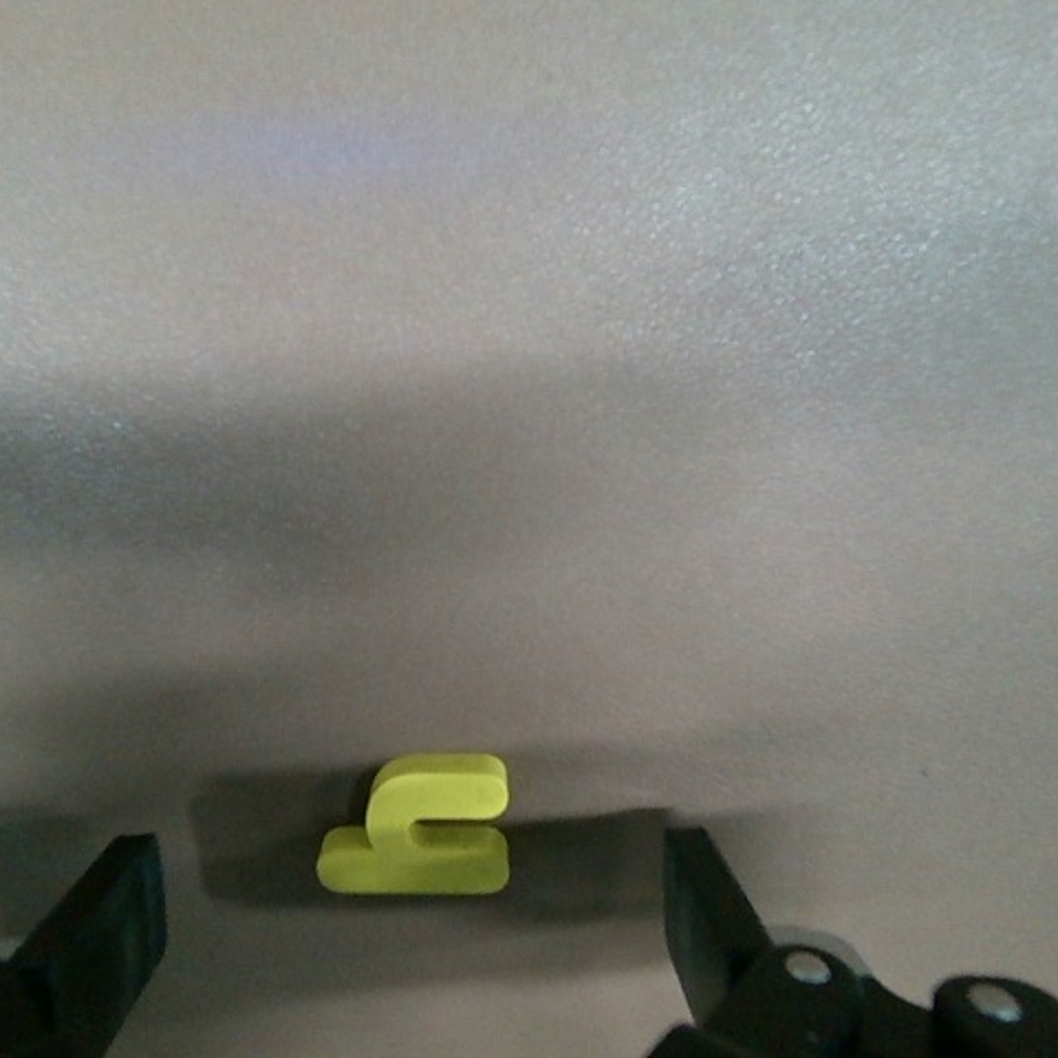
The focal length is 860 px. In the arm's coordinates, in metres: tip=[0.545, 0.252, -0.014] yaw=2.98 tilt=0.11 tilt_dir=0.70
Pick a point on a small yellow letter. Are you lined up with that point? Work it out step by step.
Small yellow letter: pixel (417, 827)
Going straight down, the gripper lands at: (415, 842)
Error right in the image ≈ 0.002 m
Error up in the image ≈ 0.012 m
Image right, in the arm's axes = (cos(yaw), sin(yaw)) = (cos(2.98), sin(2.98)) = (-0.987, 0.161)
Image up, in the arm's axes = (-sin(yaw), cos(yaw)) = (-0.161, -0.987)
Move = error right * image right + error up * image up = 0.002 * (-0.987, 0.161) + 0.012 * (-0.161, -0.987) = (-0.004, -0.012) m
Target = tip + move = (0.545, 0.252) + (-0.004, -0.012) = (0.541, 0.240) m
Length of the move = sqrt((-0.004)^2 + (-0.012)^2) = 0.013 m
Lined up (within 0.02 m)? 0.013 < 0.02, so yes
